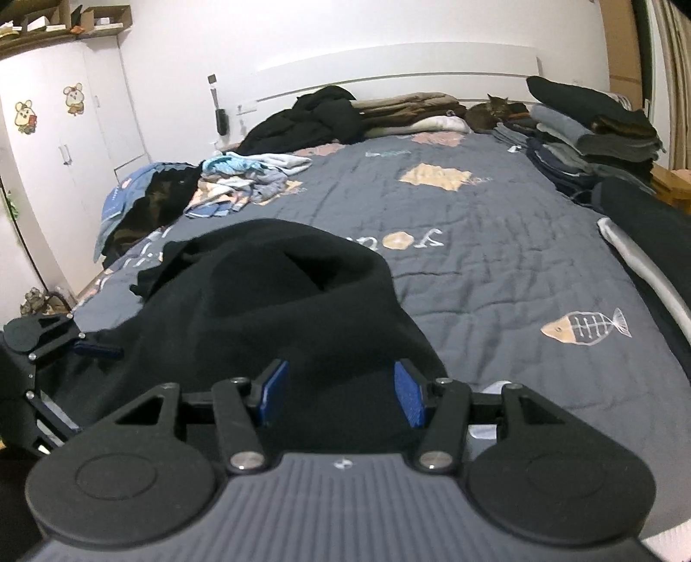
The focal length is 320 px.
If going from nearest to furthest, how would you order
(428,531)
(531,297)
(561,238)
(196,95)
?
(428,531), (531,297), (561,238), (196,95)

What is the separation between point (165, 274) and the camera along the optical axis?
1.589 feet

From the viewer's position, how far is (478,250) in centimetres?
52.5

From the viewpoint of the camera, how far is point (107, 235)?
3.551 feet

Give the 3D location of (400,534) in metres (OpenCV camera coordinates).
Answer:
(0.009, 0.040, 0.040)

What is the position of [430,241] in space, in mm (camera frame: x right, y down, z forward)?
(162, -88, 575)

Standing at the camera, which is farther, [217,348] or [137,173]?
[137,173]

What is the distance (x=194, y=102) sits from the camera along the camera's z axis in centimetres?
184.0

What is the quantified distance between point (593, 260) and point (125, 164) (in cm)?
273.1

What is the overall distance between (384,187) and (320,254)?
0.55 meters

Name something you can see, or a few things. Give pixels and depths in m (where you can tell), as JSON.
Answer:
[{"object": "rumpled black fleece garment", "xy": [277, 303]}, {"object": "grey fish-print quilt", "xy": [497, 268], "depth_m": 0.473}]

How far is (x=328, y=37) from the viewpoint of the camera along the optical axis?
4.747ft

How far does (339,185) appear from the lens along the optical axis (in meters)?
0.93

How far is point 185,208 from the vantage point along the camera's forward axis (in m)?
0.99

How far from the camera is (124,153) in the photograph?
1887 mm

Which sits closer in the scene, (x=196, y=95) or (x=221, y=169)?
(x=221, y=169)

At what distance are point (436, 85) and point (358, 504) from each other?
192.3cm

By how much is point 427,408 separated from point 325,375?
177 millimetres
